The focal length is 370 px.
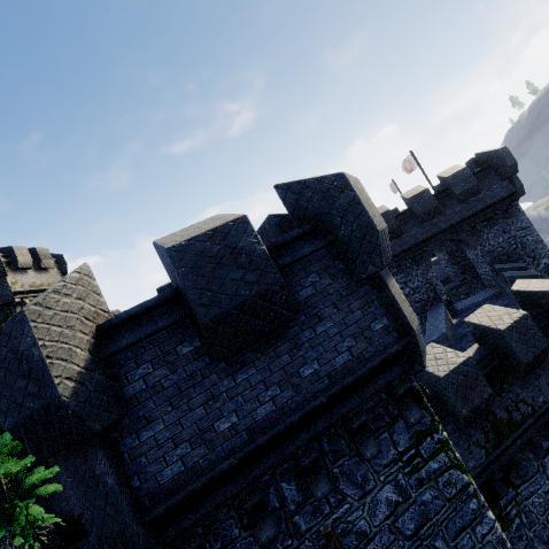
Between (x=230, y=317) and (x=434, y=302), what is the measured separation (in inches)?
840

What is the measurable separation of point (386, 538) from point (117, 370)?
4959mm

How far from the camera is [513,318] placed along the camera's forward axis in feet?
43.0

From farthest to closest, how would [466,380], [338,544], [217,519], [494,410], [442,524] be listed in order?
1. [494,410]
2. [466,380]
3. [442,524]
4. [217,519]
5. [338,544]

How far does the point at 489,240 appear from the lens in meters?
23.1

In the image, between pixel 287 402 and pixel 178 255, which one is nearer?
pixel 178 255

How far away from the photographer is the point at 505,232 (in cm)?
2292

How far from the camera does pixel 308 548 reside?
19.2 feet

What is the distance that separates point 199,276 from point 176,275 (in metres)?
0.35

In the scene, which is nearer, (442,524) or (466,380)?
(442,524)

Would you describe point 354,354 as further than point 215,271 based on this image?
Yes

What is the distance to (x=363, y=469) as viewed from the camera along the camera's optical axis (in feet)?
20.8

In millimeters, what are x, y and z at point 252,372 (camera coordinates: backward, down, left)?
(-5678, 1469, 353)

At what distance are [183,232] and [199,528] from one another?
14.3 ft

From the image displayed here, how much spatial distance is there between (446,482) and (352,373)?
265cm

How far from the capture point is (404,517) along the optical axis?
638cm

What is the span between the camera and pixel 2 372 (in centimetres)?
478

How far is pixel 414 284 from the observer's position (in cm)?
2392

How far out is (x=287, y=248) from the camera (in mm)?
6341

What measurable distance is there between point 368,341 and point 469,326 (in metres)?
9.45

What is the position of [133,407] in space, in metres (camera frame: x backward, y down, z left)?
(-5.12, 1.81, 1.95)

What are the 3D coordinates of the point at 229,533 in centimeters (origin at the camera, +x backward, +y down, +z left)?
(-559, 372, 67)

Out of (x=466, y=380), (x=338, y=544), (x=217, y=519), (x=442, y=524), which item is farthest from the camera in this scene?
(x=466, y=380)
